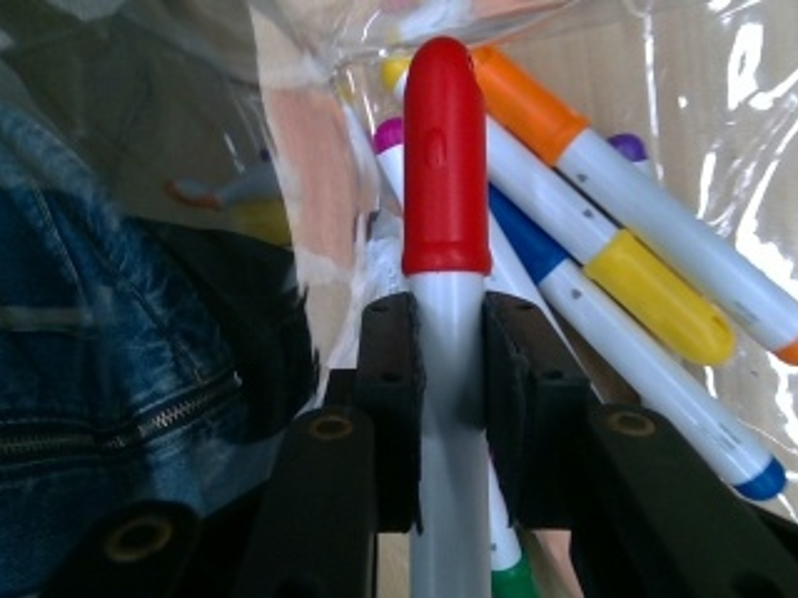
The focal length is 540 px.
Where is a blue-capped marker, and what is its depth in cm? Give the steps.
Location: (674, 394)
Opposite edges: (499, 223), (776, 493)
Span in the image = √((776 − 499)² + (493 − 223)²) = 387 px
True span ≈ 11.0 cm
Depth = focal length × true span ÷ span in the image = 540 × 11.0 ÷ 387 = 15.3 cm
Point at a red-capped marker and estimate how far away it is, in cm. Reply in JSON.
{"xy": [462, 522], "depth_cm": 8.5}
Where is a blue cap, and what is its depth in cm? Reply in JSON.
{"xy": [539, 252], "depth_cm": 16.5}
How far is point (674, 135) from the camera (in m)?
0.174
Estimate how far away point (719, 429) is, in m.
0.154
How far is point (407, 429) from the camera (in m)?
0.072
